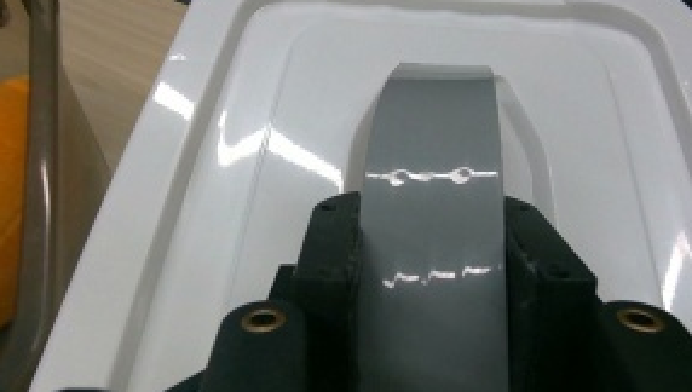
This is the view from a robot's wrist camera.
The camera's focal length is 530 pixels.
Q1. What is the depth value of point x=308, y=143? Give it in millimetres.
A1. 149 mm

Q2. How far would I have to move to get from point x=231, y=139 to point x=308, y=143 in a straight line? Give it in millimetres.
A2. 22 mm

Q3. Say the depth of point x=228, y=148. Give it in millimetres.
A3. 149 mm

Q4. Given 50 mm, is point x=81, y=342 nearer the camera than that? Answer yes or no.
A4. no

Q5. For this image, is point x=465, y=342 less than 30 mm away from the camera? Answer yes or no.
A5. no

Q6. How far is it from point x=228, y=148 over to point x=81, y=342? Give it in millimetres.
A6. 66 mm

